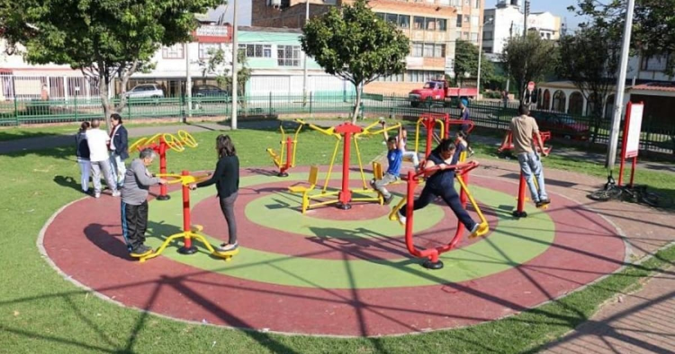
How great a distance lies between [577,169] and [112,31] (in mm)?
13962

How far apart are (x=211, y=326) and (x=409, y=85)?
192 feet

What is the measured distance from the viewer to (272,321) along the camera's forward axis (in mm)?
6727

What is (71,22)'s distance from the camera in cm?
1508

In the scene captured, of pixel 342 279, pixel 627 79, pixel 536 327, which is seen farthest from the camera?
pixel 627 79

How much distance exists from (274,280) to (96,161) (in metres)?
6.56

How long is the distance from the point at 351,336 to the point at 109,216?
23.0 feet

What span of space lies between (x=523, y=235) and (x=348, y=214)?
133 inches

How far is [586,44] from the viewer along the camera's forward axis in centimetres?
2617

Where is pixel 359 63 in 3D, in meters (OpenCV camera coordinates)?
(0.92, -4.83, 24.88)

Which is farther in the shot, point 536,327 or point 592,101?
point 592,101

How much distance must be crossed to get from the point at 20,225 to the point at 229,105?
2264 centimetres

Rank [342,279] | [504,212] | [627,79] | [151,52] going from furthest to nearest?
1. [627,79]
2. [151,52]
3. [504,212]
4. [342,279]

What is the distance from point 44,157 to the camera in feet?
60.7

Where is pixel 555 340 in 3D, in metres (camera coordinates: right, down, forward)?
(2.35, 1.76, 6.28)

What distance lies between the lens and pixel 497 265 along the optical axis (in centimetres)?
887

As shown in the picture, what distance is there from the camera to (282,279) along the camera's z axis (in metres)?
8.16

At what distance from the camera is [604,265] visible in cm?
893

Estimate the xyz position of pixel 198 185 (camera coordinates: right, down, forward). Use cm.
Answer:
(-203, 13, 848)

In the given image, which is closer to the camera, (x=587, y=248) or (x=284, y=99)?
(x=587, y=248)

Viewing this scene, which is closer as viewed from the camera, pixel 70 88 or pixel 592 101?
pixel 592 101

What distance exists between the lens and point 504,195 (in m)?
14.0

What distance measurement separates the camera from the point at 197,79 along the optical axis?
46.9 m
